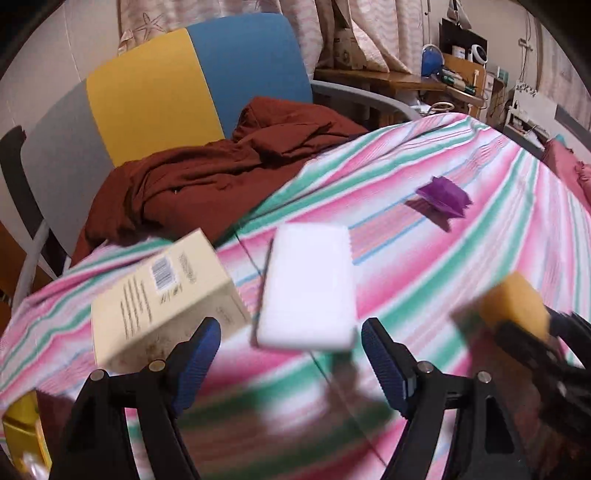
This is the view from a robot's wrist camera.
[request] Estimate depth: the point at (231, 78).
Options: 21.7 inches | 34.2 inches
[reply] 21.7 inches
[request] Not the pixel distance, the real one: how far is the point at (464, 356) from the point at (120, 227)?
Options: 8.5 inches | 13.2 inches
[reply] 13.2 inches
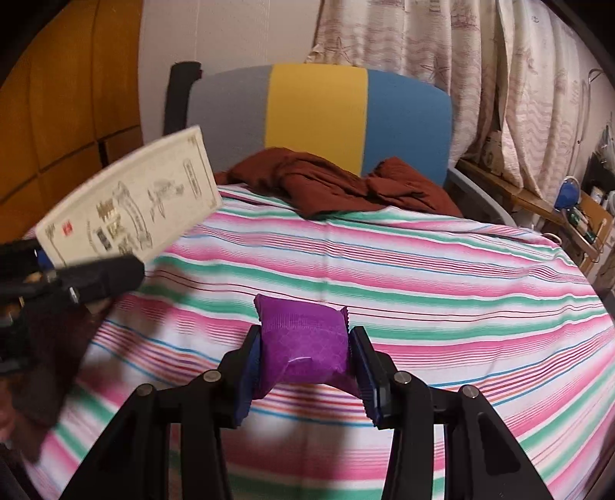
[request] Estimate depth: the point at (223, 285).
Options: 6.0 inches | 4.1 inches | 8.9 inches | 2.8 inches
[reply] 8.9 inches
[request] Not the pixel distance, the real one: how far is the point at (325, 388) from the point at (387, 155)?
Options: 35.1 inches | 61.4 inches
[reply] 35.1 inches
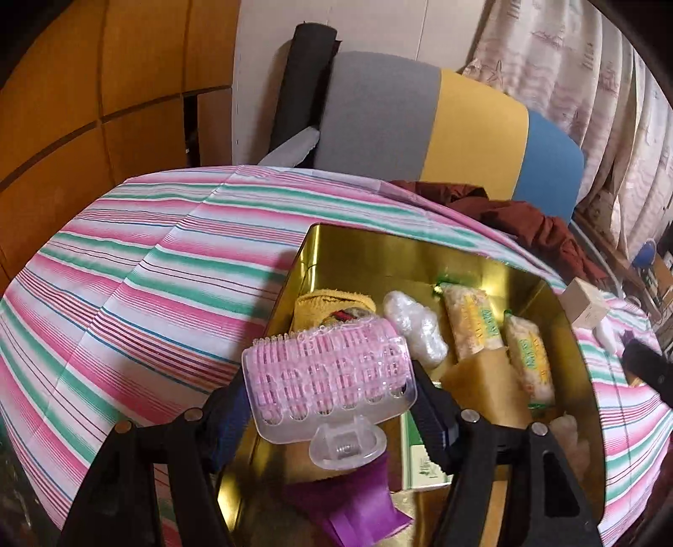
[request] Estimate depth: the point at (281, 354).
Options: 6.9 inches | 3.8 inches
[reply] 3.8 inches
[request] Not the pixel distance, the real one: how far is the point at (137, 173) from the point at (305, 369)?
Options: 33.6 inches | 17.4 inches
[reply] 33.6 inches
